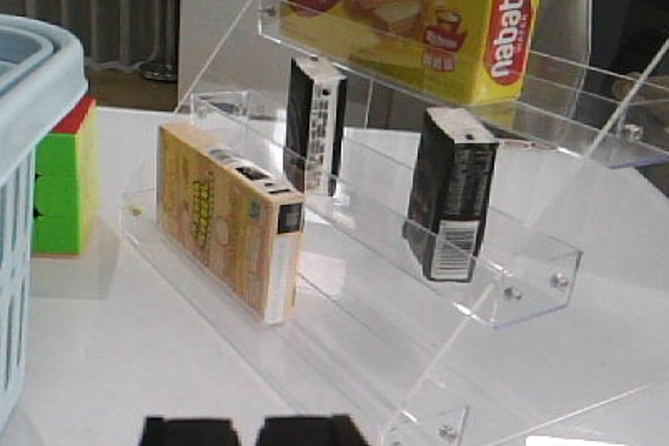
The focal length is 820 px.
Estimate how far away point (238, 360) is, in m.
0.471
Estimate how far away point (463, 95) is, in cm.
44.6
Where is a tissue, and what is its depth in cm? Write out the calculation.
Location: (448, 195)
Endpoints: (434, 279), (465, 111)
Size in pixels = sqrt((465 - 434)**2 + (279 - 111)**2) = 171 px
True size ~ 8.3 cm
Depth = focal length * true size / size in pixels = 820 * 8.3 / 171 = 39.8 cm
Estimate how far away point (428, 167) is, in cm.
40.3
